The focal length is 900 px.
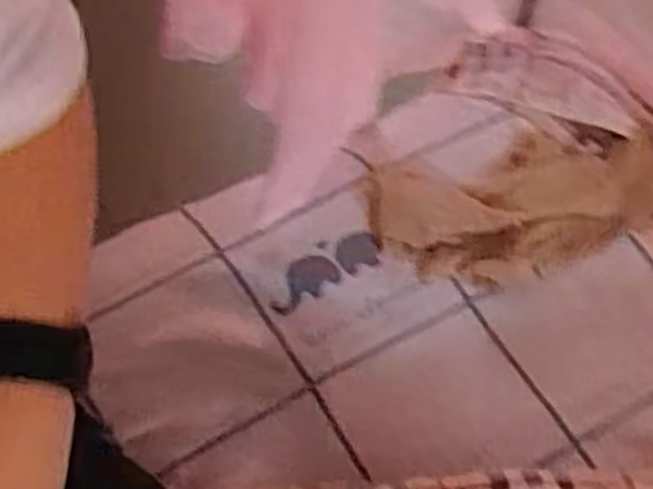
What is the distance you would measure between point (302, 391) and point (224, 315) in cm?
9.1

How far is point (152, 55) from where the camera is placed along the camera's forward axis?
112.2 cm

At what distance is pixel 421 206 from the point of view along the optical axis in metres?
0.774

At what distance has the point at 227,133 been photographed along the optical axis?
3.608 ft

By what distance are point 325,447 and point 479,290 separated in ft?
0.599

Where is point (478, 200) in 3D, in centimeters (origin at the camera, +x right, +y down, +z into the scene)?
(13.0, -3.8, 76.9)

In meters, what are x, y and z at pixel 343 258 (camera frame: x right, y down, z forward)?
(0.014, 0.012, 0.775)

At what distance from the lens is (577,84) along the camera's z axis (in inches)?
32.28

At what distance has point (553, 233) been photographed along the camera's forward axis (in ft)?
2.507

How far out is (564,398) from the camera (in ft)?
2.365

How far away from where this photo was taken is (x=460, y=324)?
0.752m

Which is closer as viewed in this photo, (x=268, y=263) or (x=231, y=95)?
(x=268, y=263)

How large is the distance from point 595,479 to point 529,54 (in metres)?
0.411

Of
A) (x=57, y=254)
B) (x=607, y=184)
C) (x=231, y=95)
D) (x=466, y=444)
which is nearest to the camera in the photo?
(x=57, y=254)

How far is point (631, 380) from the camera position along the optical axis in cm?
72.2

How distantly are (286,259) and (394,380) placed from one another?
0.458 feet

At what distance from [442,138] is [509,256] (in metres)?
0.136

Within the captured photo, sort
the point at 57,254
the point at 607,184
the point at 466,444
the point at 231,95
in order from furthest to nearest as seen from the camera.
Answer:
the point at 231,95
the point at 607,184
the point at 466,444
the point at 57,254

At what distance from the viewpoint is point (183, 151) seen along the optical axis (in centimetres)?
111.5

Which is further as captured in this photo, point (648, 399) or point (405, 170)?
point (405, 170)

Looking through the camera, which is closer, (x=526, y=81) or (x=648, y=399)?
(x=648, y=399)

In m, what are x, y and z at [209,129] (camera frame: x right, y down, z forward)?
(-0.142, -0.139, 1.102)

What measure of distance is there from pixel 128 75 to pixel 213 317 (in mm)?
494
